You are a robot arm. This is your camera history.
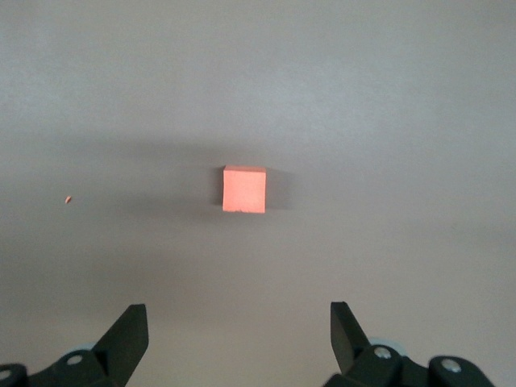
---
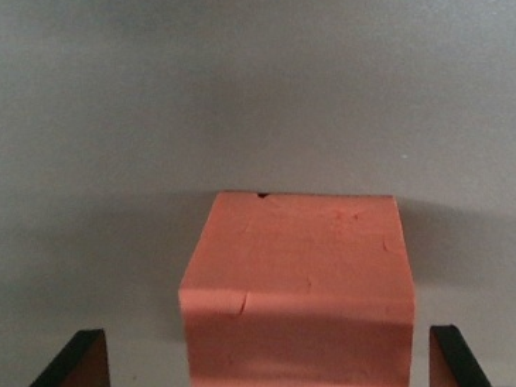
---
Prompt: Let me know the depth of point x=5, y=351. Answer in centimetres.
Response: 25.4 cm.

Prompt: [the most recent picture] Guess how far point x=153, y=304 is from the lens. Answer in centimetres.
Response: 23.3 cm.

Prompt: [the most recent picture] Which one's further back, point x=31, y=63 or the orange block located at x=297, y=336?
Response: Point x=31, y=63.

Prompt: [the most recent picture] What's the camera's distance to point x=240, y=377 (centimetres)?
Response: 16.1 cm.

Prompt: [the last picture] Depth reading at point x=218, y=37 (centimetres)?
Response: 18.3 cm.

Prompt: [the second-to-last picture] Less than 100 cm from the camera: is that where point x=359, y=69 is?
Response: Yes.

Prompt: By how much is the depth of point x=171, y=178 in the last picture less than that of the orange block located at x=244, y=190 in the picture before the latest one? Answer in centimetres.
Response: 25.4 cm.

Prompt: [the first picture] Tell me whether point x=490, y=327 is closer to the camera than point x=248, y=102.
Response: No.

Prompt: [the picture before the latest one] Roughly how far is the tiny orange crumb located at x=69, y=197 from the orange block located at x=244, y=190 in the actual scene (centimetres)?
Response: 30.5 cm.

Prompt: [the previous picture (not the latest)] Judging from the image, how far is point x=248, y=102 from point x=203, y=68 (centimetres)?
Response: 8.7 cm.

